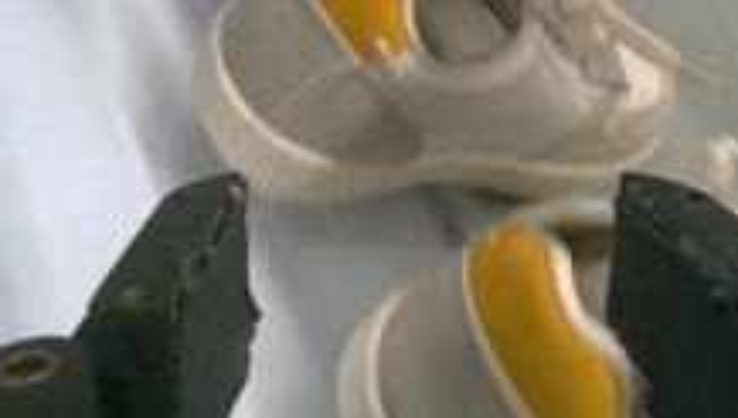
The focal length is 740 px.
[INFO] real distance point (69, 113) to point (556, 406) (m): 0.156
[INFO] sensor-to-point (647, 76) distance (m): 0.200
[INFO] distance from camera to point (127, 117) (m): 0.215
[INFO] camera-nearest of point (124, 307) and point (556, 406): point (124, 307)
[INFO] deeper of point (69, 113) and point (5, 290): point (69, 113)
